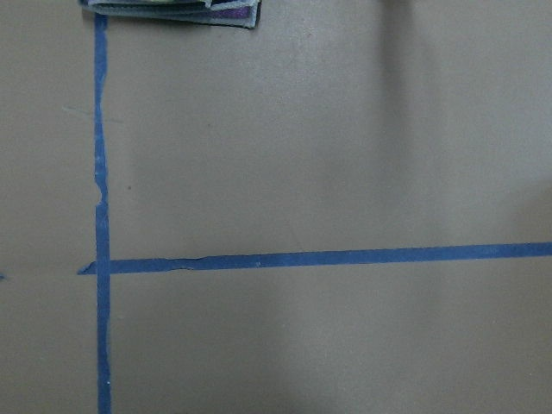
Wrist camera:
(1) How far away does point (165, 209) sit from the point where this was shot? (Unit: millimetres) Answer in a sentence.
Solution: The distance from the camera to point (165, 209) is 294 mm.
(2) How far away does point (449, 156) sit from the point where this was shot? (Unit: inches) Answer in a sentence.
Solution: Relative to the camera, point (449, 156) sits at a depth of 11.5 in.
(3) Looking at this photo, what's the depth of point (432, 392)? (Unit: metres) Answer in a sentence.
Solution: From the lens, point (432, 392) is about 0.286 m away.
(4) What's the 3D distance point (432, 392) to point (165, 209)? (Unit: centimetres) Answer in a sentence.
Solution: The Euclidean distance from point (432, 392) to point (165, 209) measures 23.5 cm.
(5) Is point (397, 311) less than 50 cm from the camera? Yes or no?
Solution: Yes
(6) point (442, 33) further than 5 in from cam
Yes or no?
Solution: Yes
